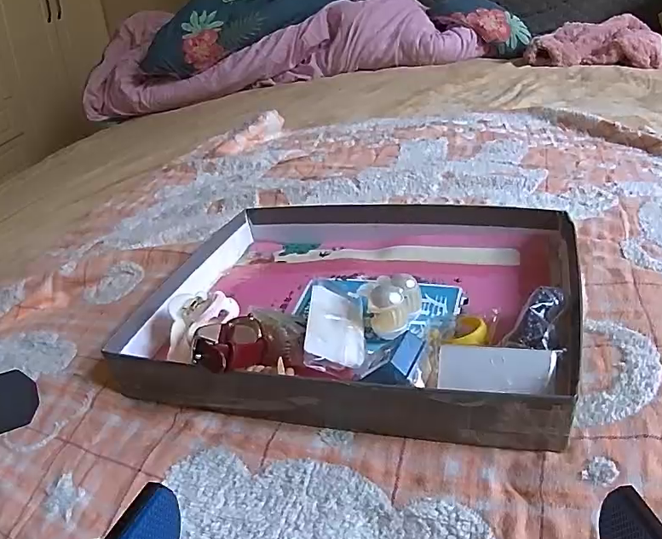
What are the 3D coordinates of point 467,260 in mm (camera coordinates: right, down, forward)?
(111, -9, 421)

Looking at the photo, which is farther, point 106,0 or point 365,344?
point 106,0

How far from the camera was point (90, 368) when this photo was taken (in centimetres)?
38.4

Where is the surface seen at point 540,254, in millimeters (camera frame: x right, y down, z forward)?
(173, -16, 411)

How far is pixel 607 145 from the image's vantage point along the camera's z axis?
2.189 ft

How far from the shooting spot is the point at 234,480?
27.2 centimetres

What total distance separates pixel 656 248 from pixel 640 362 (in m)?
0.170

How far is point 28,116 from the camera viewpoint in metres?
2.276

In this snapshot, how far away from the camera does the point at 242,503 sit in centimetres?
25.8

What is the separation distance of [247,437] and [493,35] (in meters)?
1.512

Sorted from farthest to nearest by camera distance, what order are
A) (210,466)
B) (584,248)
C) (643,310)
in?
(584,248), (643,310), (210,466)

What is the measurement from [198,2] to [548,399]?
5.578 feet

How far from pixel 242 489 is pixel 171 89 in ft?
5.259

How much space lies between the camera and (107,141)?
1401 mm

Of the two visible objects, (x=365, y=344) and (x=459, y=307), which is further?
(x=459, y=307)

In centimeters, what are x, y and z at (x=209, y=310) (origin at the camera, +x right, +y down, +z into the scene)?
(-8.5, 2.7, 35.7)

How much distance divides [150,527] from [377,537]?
0.166 meters

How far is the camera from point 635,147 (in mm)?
644

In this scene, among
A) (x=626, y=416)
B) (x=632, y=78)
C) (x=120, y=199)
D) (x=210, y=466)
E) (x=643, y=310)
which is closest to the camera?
(x=626, y=416)

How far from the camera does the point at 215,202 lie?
64.7 cm

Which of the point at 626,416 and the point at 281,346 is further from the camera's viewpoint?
the point at 281,346

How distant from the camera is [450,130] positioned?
0.778 m

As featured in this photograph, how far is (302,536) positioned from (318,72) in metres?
1.529
